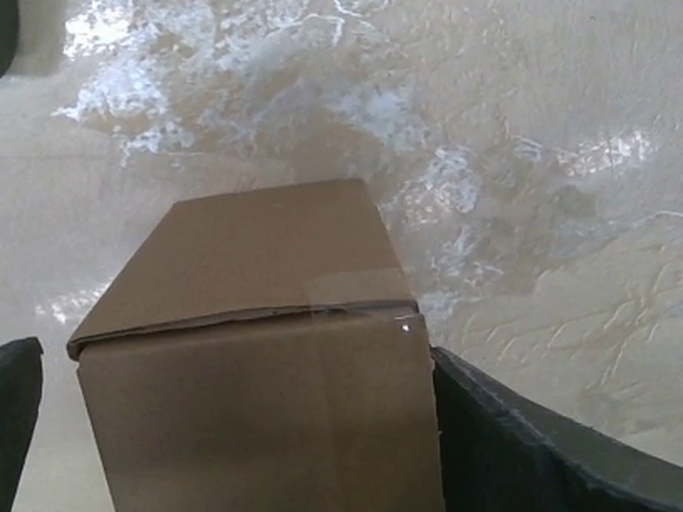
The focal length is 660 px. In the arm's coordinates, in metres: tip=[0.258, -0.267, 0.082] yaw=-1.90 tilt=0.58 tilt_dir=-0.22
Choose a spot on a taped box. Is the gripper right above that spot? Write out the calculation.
Taped box: at (255, 368)
Where the gripper would land: (228, 356)
Offset right in the picture ≈ 0.009 m
Offset up in the picture ≈ 0.016 m
Picture right, in the arm's axes = (cos(yaw), sin(yaw)) = (cos(-1.90), sin(-1.90)) = (-0.323, -0.946)
Picture up, in the arm's axes = (-sin(yaw), cos(yaw)) = (0.946, -0.323)
Move = offset right * picture right + offset up * picture up = 0.009 * (-0.323, -0.946) + 0.016 * (0.946, -0.323) = (0.012, -0.014) m
New position = tip + move = (0.258, -0.267) + (0.012, -0.014) = (0.270, -0.281) m
Length of the move = sqrt(0.012^2 + (-0.014)^2) = 0.018 m
Lined up (within 0.02 m)? 0.018 < 0.02, so yes
